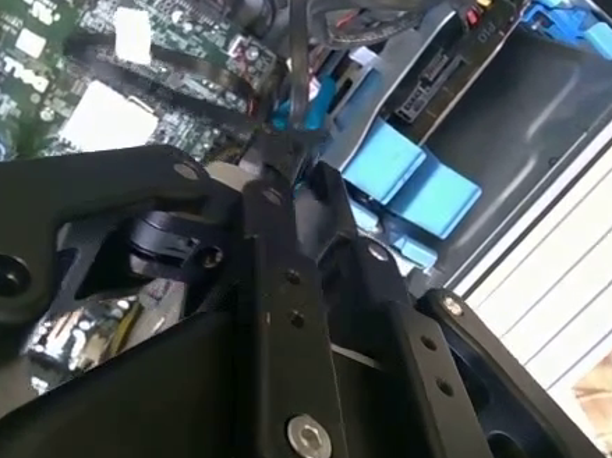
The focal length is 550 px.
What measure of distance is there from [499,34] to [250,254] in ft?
0.497

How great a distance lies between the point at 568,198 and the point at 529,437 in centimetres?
36.4

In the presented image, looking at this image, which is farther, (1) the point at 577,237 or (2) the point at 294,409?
(1) the point at 577,237

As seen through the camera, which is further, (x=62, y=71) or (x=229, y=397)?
(x=62, y=71)

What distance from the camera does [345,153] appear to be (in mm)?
216

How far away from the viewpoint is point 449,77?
20.5 centimetres

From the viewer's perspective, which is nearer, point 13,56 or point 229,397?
point 229,397

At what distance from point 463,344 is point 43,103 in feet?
0.956

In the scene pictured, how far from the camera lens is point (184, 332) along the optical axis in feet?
0.266

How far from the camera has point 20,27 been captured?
29.2 cm

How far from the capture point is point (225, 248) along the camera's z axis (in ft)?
0.366

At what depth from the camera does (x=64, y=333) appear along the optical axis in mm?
378

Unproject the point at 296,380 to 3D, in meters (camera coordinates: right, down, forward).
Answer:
(-0.001, 0.020, 0.072)

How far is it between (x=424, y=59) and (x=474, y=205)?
73 mm

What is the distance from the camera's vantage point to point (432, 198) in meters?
0.222

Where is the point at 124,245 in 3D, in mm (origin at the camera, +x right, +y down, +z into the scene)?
(-34, 3, 101)

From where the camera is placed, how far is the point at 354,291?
0.368 feet

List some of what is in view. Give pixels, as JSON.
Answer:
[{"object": "thin black wire", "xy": [301, 18]}]
